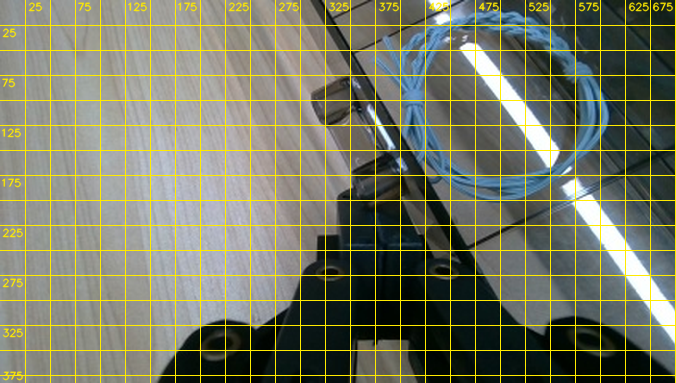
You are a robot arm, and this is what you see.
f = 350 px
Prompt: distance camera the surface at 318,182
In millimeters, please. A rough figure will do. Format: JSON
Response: {"value_mm": 128}

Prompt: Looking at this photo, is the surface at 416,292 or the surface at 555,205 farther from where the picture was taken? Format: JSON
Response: {"value": "surface at 555,205"}

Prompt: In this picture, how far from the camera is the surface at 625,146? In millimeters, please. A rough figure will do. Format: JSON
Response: {"value_mm": 124}

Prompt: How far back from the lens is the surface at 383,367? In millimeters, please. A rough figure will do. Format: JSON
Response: {"value_mm": 107}

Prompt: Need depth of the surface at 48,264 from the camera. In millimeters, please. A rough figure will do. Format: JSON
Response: {"value_mm": 120}

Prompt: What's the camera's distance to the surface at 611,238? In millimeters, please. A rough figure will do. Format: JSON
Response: {"value_mm": 120}

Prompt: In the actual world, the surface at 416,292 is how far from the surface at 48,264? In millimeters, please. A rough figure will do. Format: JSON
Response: {"value_mm": 128}

